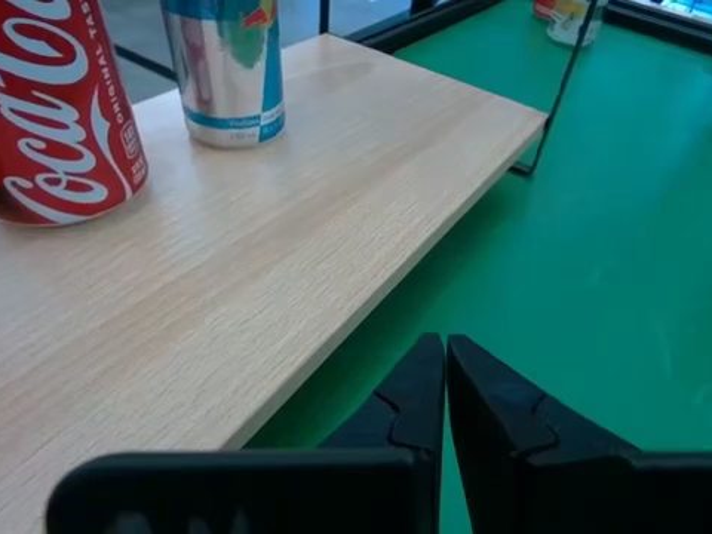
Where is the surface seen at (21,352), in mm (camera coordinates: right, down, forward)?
(-109, 28, 166)

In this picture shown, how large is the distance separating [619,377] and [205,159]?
241mm

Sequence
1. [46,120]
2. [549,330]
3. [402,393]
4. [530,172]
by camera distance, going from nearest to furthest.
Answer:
[402,393] → [46,120] → [549,330] → [530,172]

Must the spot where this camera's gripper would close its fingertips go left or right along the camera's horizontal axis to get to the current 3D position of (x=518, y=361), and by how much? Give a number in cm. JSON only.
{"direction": "right", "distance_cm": 6.3}

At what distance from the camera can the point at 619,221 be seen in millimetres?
327

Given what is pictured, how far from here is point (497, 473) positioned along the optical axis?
66 mm

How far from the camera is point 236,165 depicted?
256mm

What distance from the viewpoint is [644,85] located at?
50.0cm

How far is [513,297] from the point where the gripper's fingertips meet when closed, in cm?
17.5

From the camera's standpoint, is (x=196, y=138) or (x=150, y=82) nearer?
(x=196, y=138)

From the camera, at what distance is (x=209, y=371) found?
0.544 feet

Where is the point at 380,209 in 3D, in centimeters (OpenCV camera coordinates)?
(1.2, -2.8, 23.7)

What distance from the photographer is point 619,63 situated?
0.542 m

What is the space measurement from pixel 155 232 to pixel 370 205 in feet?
0.321

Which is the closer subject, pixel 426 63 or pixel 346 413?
pixel 346 413

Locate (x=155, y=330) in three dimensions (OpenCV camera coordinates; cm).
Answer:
(-7.1, 2.2, 17.7)

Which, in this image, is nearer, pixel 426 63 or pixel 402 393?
pixel 402 393

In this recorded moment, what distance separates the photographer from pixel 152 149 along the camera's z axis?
0.260m

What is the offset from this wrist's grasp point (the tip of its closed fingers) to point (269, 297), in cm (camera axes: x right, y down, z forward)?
(-5.3, -0.8, 8.3)

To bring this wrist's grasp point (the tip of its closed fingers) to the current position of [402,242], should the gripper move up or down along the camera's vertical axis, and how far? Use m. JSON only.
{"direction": "up", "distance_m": 0.031}

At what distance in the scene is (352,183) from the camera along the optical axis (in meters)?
0.252

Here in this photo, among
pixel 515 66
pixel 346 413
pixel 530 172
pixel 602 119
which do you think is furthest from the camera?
pixel 515 66

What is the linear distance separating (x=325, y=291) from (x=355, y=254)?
26 millimetres

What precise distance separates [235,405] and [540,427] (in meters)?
0.117

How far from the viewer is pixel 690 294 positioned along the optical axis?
0.278m

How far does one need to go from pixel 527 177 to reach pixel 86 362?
0.310 meters

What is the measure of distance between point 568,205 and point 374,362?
0.659 ft
